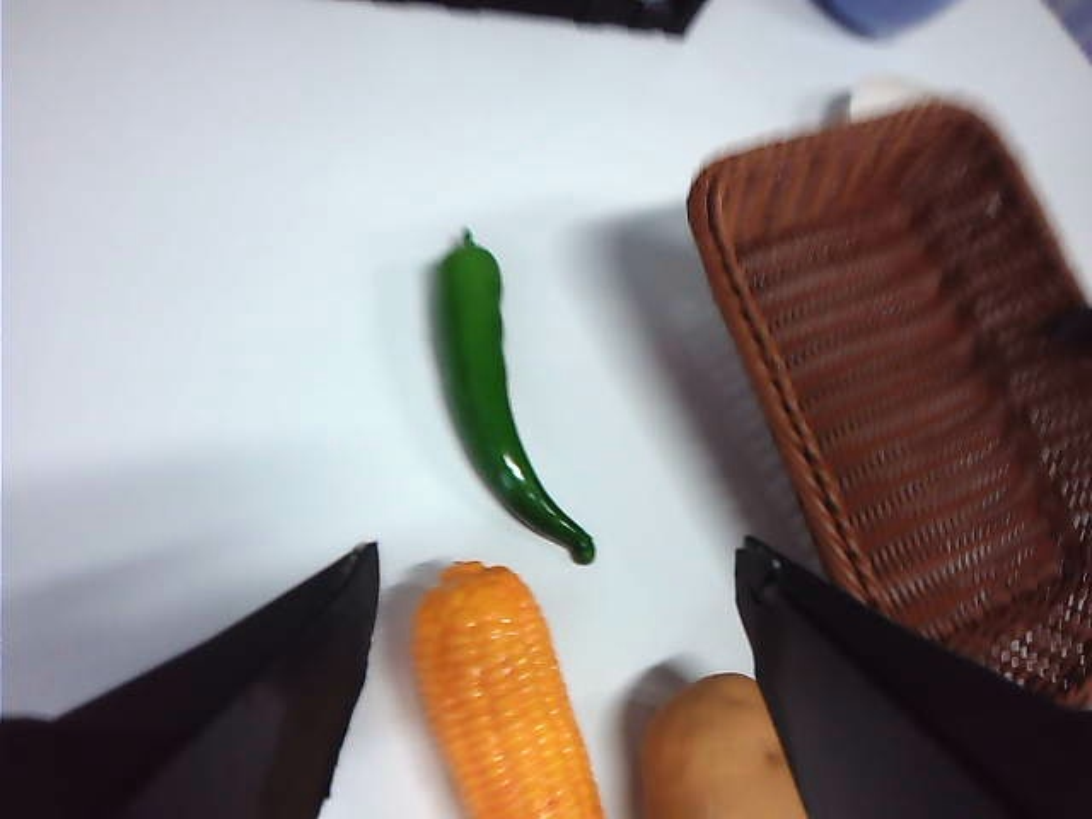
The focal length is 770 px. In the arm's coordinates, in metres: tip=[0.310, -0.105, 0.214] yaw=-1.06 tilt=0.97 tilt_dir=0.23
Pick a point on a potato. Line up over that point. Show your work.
Potato: at (714, 763)
Where the gripper would land: (360, 744)
Error right in the image ≈ 0.115 m
Error up in the image ≈ -0.007 m
Image right, in the arm's axes = (cos(yaw), sin(yaw)) = (cos(-1.06), sin(-1.06)) = (0.489, -0.872)
Image up, in the arm's axes = (-sin(yaw), cos(yaw)) = (0.872, 0.489)
Move = error right * image right + error up * image up = 0.115 * (0.489, -0.872) + (-0.007) * (0.872, 0.489) = (0.050, -0.104) m
Goal = tip + move = (0.310, -0.105) + (0.050, -0.104) = (0.360, -0.209) m
Length of the move = sqrt(0.050^2 + (-0.104)^2) = 0.115 m
Lined up to begin with (within 0.02 m)? 0.115 >= 0.02, so no
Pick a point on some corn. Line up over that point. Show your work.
Corn: at (490, 683)
Where the gripper would land: (360, 744)
Error right in the image ≈ 0.033 m
Error up in the image ≈ 0.015 m
Image right, in the arm's axes = (cos(yaw), sin(yaw)) = (cos(-1.06), sin(-1.06)) = (0.489, -0.872)
Image up, in the arm's axes = (-sin(yaw), cos(yaw)) = (0.872, 0.489)
Move = error right * image right + error up * image up = 0.033 * (0.489, -0.872) + 0.015 * (0.872, 0.489) = (0.029, -0.021) m
Goal = tip + move = (0.310, -0.105) + (0.029, -0.021) = (0.339, -0.126) m
Length of the move = sqrt(0.029^2 + (-0.021)^2) = 0.036 m
Lined up to begin with (within 0.02 m)? 0.036 >= 0.02, so no
